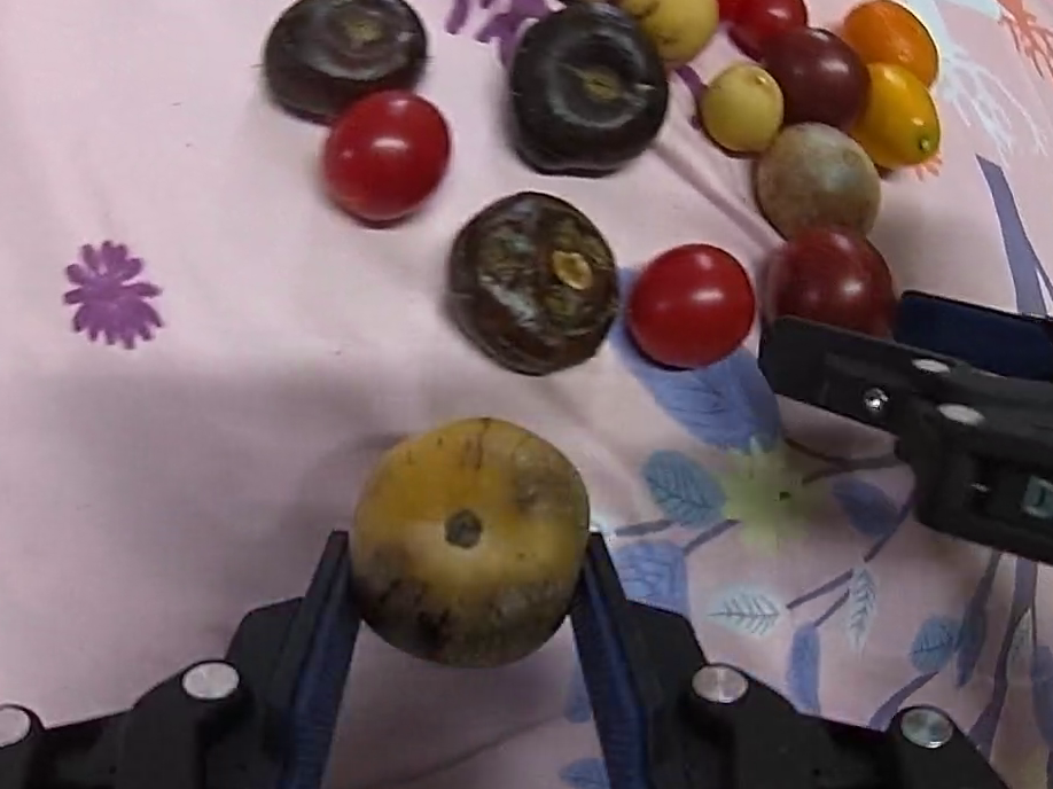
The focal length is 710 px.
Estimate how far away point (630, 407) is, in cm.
17.3
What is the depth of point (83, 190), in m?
0.154
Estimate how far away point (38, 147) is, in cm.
15.4
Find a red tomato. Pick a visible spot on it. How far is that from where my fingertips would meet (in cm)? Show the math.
Where the fingertips would meet: pixel (460, 555), depth ≈ 13.1 cm
Red tomato: pixel (389, 147), depth ≈ 15.5 cm
Forward = object depth - fingertip depth = 15.5 - 13.1 = 2.4 cm
Right of the fingertips ≈ -1.6 cm
Down from the fingertips ≈ -8.6 cm
Distance = √(forward² + right² + down²) = √(2.4² + (-1.6)² + (-8.6)²) = 9.1 cm
